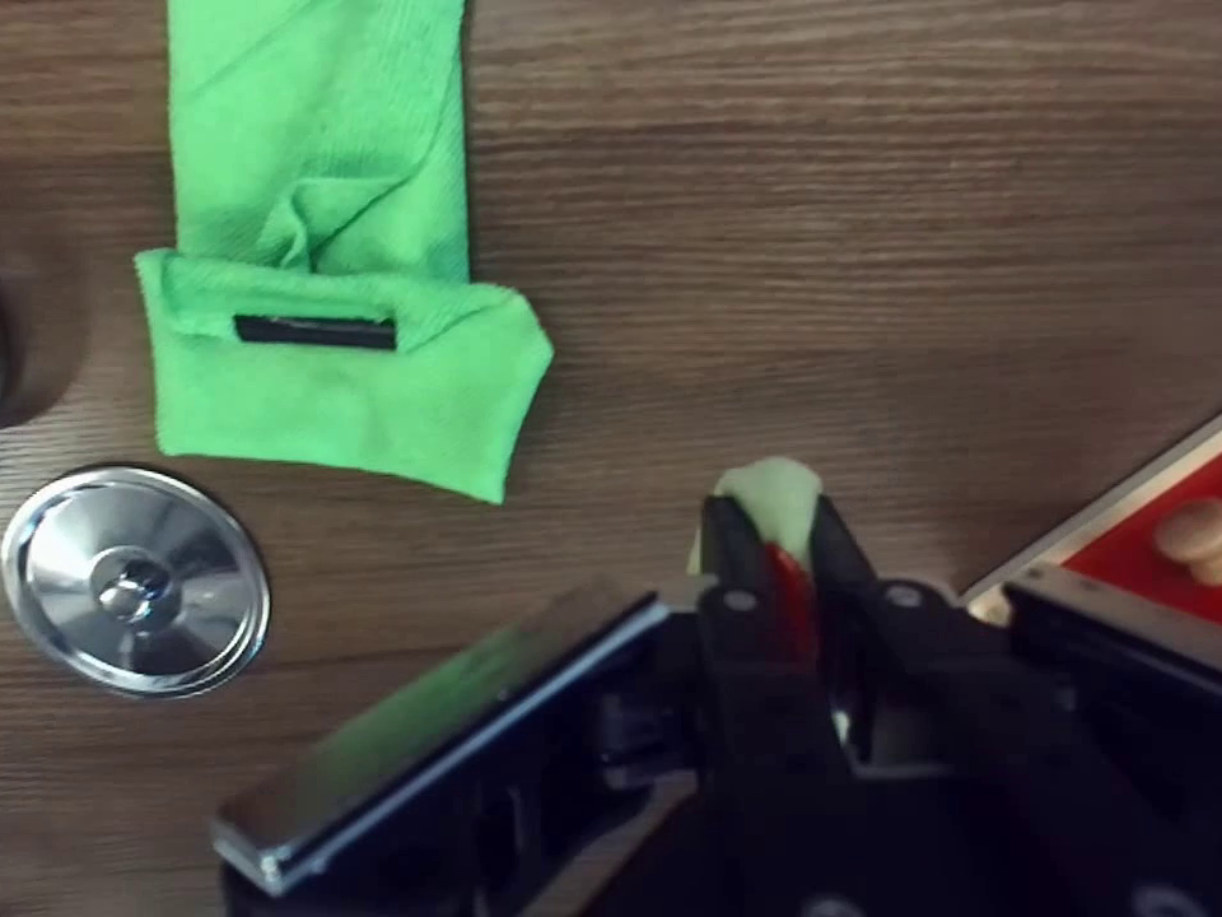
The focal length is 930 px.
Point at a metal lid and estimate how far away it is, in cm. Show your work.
Location: (133, 575)
Endpoints: (12, 518), (260, 643)
Apparent span = sqrt((260 - 12)^2 + (643 - 518)^2) = 278 px
Real span: about 9.9 cm
Distance from the camera = focal length * real span / apparent span = 930 * 9.9 / 278 = 33.1 cm
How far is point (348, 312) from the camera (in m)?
0.290
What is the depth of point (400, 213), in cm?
29.4
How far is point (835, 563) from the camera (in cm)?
14.2
